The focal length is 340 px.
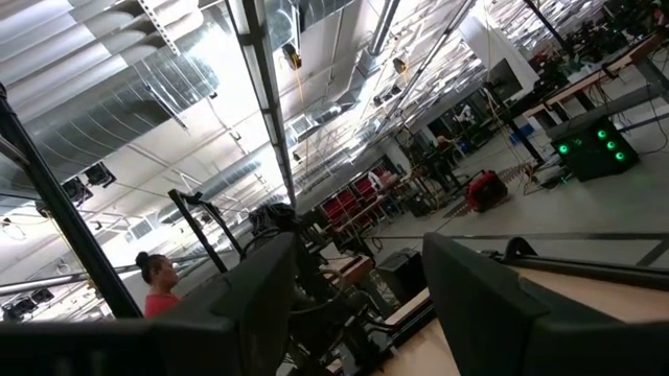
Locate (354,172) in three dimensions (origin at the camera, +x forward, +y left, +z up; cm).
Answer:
(562.3, -35.5, 21.8)

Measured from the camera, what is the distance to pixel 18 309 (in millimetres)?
4178

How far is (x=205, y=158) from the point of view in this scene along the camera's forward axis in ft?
15.70

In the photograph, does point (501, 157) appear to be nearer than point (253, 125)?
No

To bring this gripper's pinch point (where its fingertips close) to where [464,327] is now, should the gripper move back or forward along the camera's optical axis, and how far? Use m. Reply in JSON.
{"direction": "back", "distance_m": 0.028}

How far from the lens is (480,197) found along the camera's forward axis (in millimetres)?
4289

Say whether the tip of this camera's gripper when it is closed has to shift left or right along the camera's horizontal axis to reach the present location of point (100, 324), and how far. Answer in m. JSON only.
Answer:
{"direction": "left", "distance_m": 0.034}

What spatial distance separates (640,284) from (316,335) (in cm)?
44.7

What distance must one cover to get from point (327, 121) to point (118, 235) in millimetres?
3559

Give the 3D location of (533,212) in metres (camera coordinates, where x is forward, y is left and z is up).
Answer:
(3.392, -2.021, -0.268)

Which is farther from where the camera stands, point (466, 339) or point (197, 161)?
point (197, 161)

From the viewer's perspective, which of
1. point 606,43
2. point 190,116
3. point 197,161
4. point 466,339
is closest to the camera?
point 466,339

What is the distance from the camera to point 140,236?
16.064ft

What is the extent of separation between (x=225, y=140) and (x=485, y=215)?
3.64m

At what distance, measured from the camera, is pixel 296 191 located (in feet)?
18.26

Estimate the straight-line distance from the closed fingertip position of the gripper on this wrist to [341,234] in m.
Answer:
5.35

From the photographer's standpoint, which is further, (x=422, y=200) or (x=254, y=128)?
(x=422, y=200)

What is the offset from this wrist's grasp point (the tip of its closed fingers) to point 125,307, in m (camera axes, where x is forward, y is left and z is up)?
(0.576, 0.434, -0.230)

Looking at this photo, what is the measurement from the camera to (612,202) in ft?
8.42

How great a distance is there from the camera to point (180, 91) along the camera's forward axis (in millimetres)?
2767

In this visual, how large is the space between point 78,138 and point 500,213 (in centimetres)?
423.5

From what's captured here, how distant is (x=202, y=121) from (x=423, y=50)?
12.193 ft

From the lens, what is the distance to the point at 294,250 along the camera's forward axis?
0.320 feet

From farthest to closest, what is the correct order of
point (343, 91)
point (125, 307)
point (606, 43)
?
point (343, 91) > point (606, 43) > point (125, 307)

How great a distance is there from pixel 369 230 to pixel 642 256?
3807 mm

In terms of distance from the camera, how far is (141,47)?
226.1 centimetres

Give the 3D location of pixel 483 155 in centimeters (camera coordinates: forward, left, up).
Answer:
(546.6, -243.3, 50.1)
